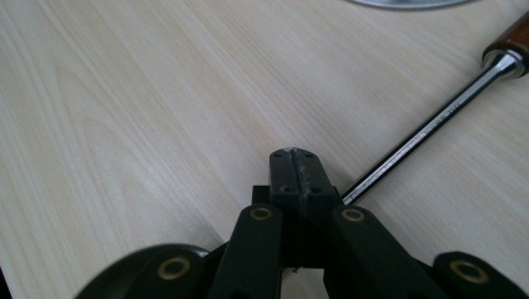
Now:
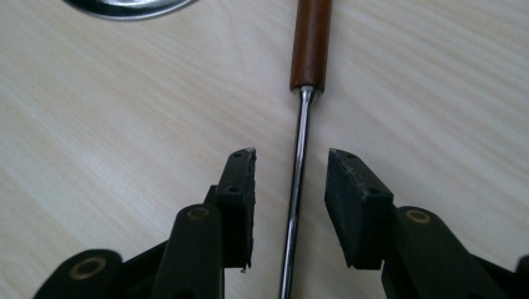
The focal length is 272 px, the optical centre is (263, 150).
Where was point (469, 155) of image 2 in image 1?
out of view
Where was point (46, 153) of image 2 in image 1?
[253, 140]
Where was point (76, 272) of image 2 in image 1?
on the gripper
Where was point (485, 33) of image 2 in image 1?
out of view
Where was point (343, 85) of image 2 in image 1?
out of view
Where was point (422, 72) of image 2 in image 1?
out of view
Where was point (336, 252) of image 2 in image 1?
out of view
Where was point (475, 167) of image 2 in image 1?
out of view
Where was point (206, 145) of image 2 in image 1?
[482, 178]
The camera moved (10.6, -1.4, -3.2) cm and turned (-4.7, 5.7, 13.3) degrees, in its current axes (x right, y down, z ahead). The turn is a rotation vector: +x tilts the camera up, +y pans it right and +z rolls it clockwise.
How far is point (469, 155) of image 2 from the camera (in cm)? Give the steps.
In image 1: out of view, so can't triangulate
Estimated depth ≈ 13.2 cm
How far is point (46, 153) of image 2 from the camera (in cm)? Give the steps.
In image 1: (253, 140)
Lens distortion: small
Corrected for the turn = (253, 140) rotated by (4.7, -5.7, -13.3) degrees = (221, 123)
Parallax in x = 221 − 46 = 175 px
Pixels from centre = 221 − 263 = -42 px
Depth = (focal length × move right − pixels from centre × move ahead) ÷ parallax = (272 × 10.6 − (-42) × (-3.2)) ÷ 175 = (2883.2 − 134.4) ÷ 175 = 2748.8 ÷ 175 = 15.7 cm
